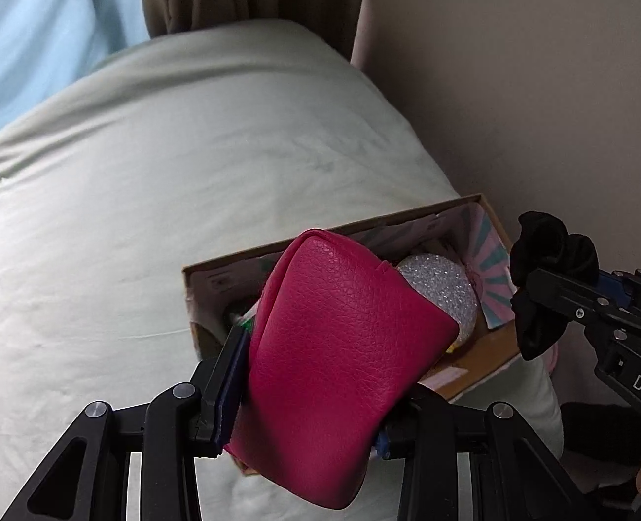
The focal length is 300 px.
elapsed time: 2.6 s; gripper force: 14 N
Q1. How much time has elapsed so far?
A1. So far, 2.6 seconds have elapsed.

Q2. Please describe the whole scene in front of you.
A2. My gripper is holding a deep pink pouch over an open cardboard box on a pale, fabric-covered surface. A sparkly silver item can be seen in the box, and another black gripper holding something dark and gathered is at the right. A plain wall is in the background.

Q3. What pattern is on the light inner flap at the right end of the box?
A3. Teal and pale radiating stripes

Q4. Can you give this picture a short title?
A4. Pink pouch held over a box

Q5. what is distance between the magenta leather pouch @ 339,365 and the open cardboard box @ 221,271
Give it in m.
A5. 0.168 m

